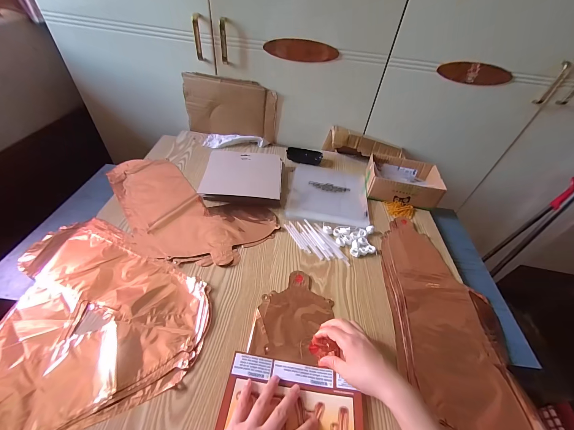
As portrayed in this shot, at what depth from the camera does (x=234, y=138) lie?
820 millimetres

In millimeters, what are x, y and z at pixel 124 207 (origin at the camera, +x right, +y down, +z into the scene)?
(-387, -18, 593)

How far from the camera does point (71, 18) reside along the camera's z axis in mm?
759

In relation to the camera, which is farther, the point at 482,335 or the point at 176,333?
the point at 482,335

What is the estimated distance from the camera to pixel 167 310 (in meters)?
0.42

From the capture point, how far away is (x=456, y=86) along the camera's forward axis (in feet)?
2.51

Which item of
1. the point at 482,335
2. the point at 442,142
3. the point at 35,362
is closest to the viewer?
the point at 35,362

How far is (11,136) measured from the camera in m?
0.90

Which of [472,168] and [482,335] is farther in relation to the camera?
[472,168]

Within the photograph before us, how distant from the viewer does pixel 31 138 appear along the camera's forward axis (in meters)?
0.80

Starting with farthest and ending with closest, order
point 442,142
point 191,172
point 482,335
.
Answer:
point 442,142
point 191,172
point 482,335

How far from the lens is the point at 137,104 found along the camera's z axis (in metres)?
1.01

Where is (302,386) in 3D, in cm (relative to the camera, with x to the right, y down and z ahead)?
(2.3, 25.2, 36.5)

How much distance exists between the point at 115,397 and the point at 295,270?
32.9 centimetres

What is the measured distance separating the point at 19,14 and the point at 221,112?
78.8 centimetres

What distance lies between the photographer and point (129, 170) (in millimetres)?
680

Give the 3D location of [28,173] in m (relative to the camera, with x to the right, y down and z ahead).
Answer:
(-0.828, -0.133, 0.799)

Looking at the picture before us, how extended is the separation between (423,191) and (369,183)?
133mm

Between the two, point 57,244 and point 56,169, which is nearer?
point 57,244

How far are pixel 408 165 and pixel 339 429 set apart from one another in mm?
656

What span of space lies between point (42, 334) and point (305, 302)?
41.4cm

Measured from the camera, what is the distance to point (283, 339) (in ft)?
1.34

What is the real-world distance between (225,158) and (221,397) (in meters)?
0.55
